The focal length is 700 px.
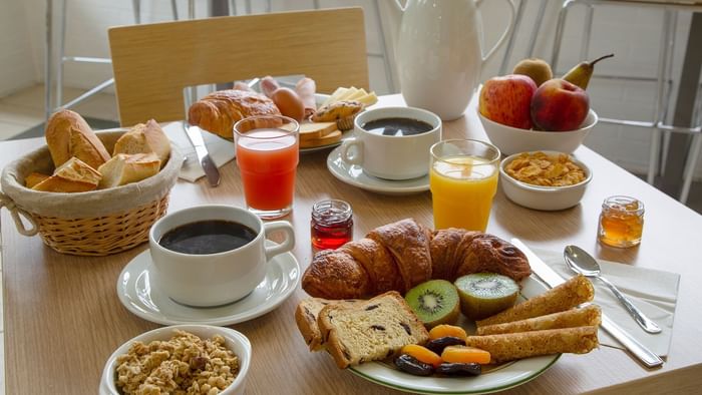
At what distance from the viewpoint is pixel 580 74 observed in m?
1.31

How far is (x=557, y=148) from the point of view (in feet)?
3.99

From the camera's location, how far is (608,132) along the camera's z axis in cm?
303

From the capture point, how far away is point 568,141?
1.21 metres

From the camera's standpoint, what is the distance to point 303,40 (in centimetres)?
171

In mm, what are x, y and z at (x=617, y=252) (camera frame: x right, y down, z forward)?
(365, 75, 964)

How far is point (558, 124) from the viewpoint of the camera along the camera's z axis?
120 centimetres

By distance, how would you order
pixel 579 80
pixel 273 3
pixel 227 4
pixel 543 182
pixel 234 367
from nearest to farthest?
1. pixel 234 367
2. pixel 543 182
3. pixel 579 80
4. pixel 227 4
5. pixel 273 3

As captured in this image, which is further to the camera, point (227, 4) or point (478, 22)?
point (227, 4)

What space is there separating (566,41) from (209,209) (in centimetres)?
244

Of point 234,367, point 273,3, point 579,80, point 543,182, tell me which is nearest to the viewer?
point 234,367

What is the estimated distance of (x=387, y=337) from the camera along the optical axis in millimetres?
722

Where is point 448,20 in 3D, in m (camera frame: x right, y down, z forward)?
(0.18, -0.33, 1.30)

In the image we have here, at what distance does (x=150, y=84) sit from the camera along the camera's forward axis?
1597mm

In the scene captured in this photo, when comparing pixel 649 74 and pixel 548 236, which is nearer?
pixel 548 236

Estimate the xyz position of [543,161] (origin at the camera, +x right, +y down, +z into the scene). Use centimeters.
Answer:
(31, -6, 114)

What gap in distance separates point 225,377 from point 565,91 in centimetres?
79

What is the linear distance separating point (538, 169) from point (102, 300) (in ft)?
2.20

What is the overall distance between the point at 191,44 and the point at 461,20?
654 mm

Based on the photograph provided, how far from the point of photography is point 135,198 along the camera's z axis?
35.5 inches

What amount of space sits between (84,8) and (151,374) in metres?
3.47

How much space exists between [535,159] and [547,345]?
50cm

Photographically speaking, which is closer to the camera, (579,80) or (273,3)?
(579,80)
